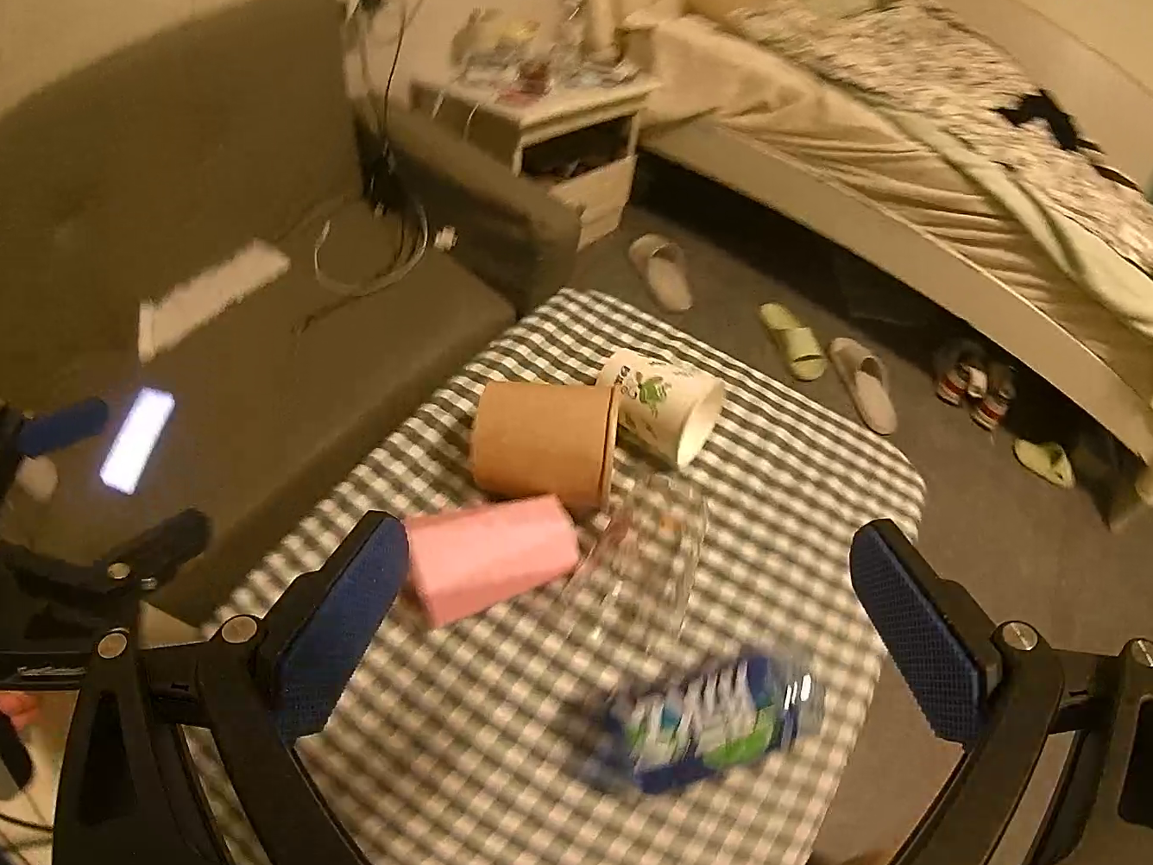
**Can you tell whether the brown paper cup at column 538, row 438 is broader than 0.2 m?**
No.

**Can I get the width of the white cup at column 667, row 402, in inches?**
Approximately 2.4 in.

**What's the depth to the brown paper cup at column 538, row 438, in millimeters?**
Approximately 308 mm.

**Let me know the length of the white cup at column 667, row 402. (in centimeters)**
Approximately 9.8 cm.

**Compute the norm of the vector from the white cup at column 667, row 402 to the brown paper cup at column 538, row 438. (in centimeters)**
Approximately 9.8 cm.

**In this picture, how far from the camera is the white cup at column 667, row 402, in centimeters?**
Approximately 36.2 cm.

